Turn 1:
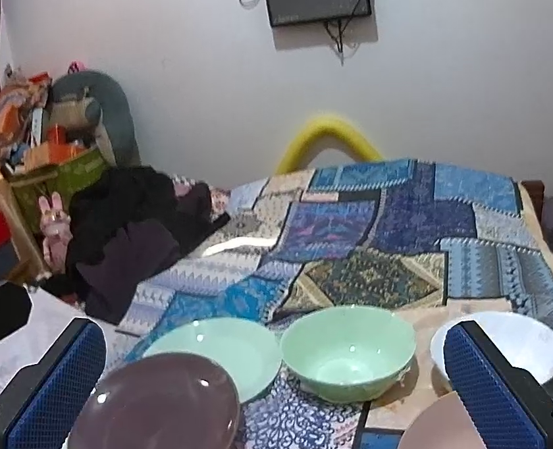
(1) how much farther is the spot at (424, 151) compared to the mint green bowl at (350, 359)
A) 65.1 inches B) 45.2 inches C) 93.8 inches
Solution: B)
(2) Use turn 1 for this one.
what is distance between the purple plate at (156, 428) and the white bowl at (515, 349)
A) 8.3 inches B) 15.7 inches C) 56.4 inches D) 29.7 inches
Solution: B)
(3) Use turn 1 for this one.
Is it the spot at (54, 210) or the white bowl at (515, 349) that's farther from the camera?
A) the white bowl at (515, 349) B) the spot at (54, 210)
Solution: B)
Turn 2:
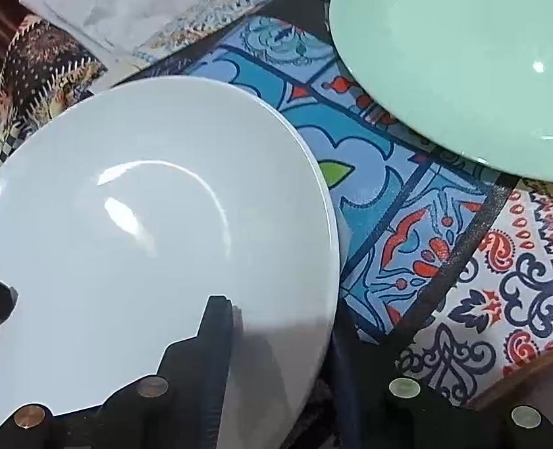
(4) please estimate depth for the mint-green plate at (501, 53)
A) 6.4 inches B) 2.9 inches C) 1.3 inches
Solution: A)
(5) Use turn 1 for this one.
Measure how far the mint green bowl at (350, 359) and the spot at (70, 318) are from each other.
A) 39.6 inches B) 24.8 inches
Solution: B)
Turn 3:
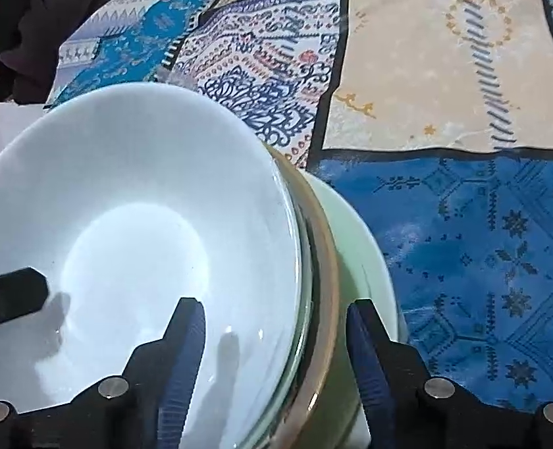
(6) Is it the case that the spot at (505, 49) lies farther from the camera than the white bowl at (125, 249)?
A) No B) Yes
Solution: B)
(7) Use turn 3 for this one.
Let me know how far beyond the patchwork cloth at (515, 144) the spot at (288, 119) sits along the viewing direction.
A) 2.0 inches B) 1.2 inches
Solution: A)
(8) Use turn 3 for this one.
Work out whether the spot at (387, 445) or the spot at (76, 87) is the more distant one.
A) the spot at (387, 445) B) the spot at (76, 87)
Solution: B)
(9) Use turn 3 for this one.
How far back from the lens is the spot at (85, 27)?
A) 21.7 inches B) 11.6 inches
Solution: A)
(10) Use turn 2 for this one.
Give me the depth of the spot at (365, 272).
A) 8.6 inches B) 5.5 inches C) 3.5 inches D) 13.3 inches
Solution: B)
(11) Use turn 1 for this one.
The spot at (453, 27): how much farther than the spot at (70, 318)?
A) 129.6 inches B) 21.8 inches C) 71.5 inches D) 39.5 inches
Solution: B)
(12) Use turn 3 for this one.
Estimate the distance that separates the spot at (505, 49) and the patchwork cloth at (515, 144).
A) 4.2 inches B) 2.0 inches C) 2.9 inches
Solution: A)
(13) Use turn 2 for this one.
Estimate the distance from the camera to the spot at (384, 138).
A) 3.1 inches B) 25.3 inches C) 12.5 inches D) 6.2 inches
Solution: D)
